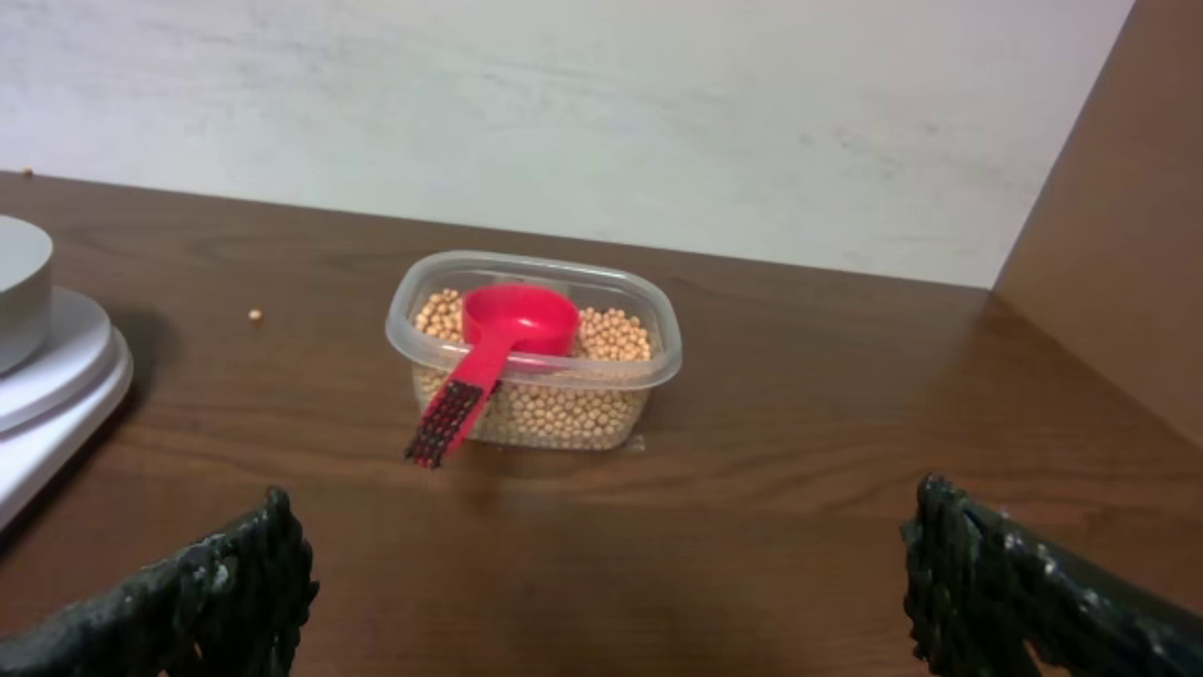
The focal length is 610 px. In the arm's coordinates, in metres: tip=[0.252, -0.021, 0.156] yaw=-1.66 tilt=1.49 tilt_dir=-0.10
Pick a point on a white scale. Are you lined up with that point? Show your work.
White scale: pixel (64, 388)
Going straight down, the gripper lands: below the picture
Gap right in the picture ~ -0.233 m
Gap up in the picture ~ 0.167 m
Picture right, in the arm's axes = (cos(yaw), sin(yaw)) = (cos(-1.66), sin(-1.66)) = (-0.089, -0.996)
Picture up, in the arm's axes = (-sin(yaw), cos(yaw)) = (0.996, -0.089)
Move = gap right * picture right + gap up * picture up = -0.233 * (-0.089, -0.996) + 0.167 * (0.996, -0.089) = (0.187, 0.217) m
New position = tip + move = (0.252, -0.021) + (0.187, 0.217) = (0.439, 0.196) m
Distance to move = sqrt(0.187**2 + 0.217**2) = 0.286 m
Lined up (within 0.02 m)? 0.286 >= 0.02, so no
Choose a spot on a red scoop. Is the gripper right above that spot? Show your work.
Red scoop: pixel (519, 318)
Going straight down, the gripper lands: below the picture
Gap right in the picture ~ -0.031 m
Gap up in the picture ~ 0.248 m
Picture right, in the arm's axes = (cos(yaw), sin(yaw)) = (cos(-1.66), sin(-1.66)) = (-0.089, -0.996)
Picture up, in the arm's axes = (-sin(yaw), cos(yaw)) = (0.996, -0.089)
Move = gap right * picture right + gap up * picture up = -0.031 * (-0.089, -0.996) + 0.248 * (0.996, -0.089) = (0.250, 0.009) m
New position = tip + move = (0.252, -0.021) + (0.250, 0.009) = (0.502, -0.012) m
Distance to move = sqrt(0.250**2 + 0.009**2) = 0.250 m
Lined up (within 0.02 m)? 0.250 >= 0.02, so no
